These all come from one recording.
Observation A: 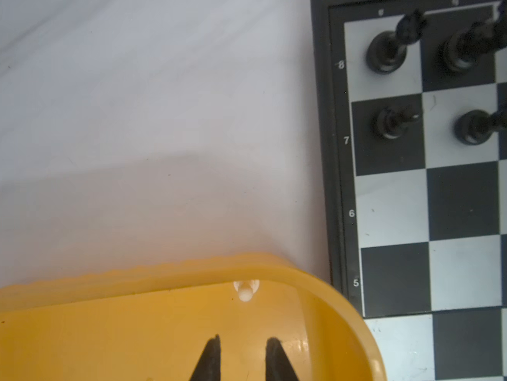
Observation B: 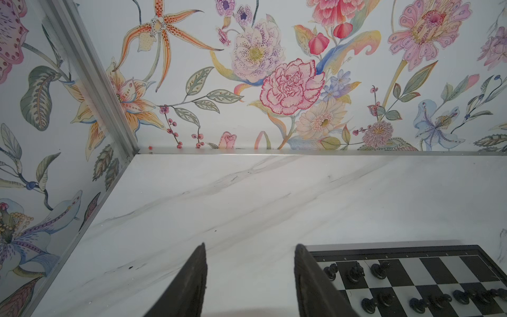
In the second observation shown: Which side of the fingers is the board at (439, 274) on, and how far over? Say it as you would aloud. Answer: Right: twelve inches.
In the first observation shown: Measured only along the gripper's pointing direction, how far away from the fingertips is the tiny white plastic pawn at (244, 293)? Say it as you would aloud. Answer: Two inches.
